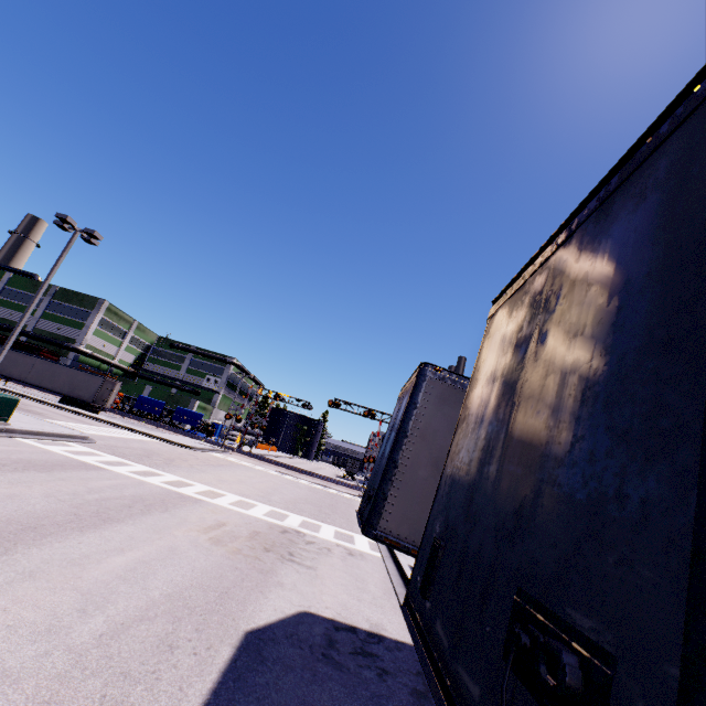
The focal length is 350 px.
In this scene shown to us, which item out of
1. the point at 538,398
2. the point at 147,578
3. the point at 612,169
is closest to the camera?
the point at 538,398

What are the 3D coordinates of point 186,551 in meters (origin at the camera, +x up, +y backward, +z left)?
(-4.25, -7.58, 3.56)

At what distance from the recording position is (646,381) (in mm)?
1143

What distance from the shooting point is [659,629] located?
0.82 m

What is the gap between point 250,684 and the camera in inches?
163

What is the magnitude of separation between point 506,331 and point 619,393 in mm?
1606

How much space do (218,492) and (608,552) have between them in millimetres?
16351

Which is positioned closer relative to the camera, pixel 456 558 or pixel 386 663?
pixel 456 558

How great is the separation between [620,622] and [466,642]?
0.98 m

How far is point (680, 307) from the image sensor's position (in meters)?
1.12

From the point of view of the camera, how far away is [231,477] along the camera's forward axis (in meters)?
20.8

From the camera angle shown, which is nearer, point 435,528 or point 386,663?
point 435,528

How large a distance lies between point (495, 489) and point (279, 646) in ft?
16.5

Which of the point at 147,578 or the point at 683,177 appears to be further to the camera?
the point at 147,578

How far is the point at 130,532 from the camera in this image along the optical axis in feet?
25.1

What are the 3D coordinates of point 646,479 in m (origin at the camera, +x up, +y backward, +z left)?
(-0.36, -1.00, -0.84)

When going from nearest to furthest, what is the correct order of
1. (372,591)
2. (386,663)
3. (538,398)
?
(538,398) → (386,663) → (372,591)

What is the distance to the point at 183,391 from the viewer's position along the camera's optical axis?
64125 mm

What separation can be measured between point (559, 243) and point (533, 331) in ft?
2.09

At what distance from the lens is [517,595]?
1.38 m

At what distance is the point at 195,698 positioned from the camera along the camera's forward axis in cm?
368

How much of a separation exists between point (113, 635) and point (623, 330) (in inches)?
236

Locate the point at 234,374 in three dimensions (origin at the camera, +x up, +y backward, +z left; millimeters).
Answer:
(-4342, -71250, 23936)
